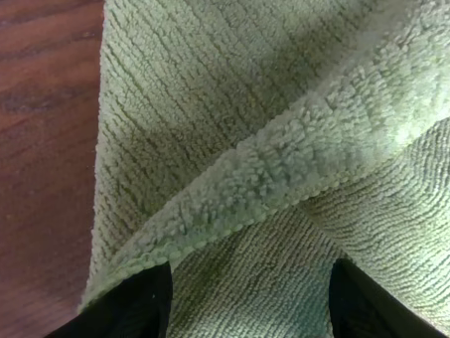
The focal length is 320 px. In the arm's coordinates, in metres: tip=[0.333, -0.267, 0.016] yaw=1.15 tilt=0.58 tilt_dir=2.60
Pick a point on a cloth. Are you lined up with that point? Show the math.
Cloth: at (295, 157)
Going straight down, the gripper lands at: (241, 263)
Gap right in the picture ≈ 0.014 m
Gap up in the picture ≈ 0.034 m
Picture right, in the arm's axes = (cos(yaw), sin(yaw)) = (cos(1.15), sin(1.15)) = (0.408, 0.913)
Picture up, in the arm's axes = (-sin(yaw), cos(yaw)) = (-0.913, 0.408)
Move = gap right * picture right + gap up * picture up = 0.014 * (0.408, 0.913) + 0.034 * (-0.913, 0.408) = (-0.025, 0.027) m
Target = tip + move = (0.333, -0.267) + (-0.025, 0.027) = (0.308, -0.240) m
Distance to move = sqrt((-0.025)^2 + 0.027^2) = 0.037 m
Lined up (within 0.02 m)? 0.037 >= 0.02, so no
